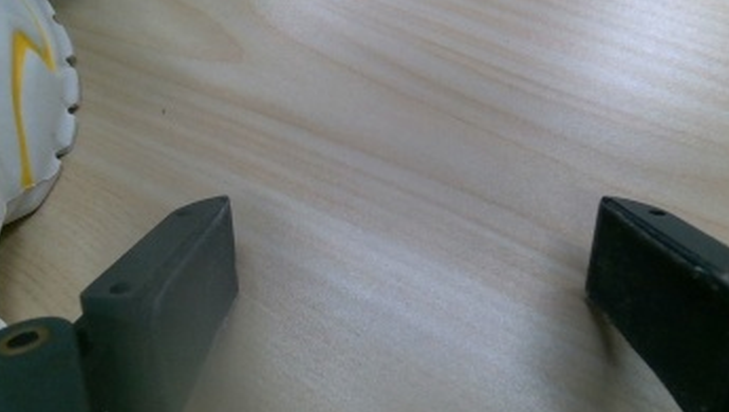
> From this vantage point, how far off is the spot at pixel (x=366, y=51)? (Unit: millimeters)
The camera is separated from the spot at pixel (x=366, y=51) by 137 millimeters.
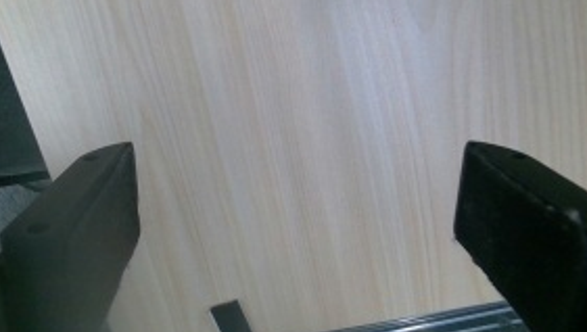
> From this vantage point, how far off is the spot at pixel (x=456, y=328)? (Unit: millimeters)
The camera is separated from the spot at pixel (x=456, y=328) by 1125 millimeters.
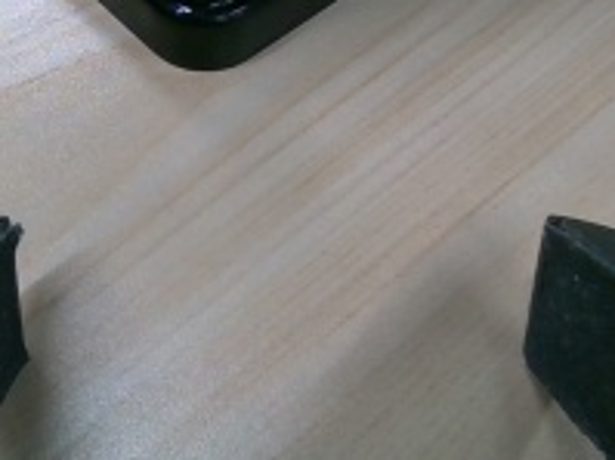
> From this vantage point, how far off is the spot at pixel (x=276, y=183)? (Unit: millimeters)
The camera is separated from the spot at pixel (x=276, y=183) by 118 millimeters.
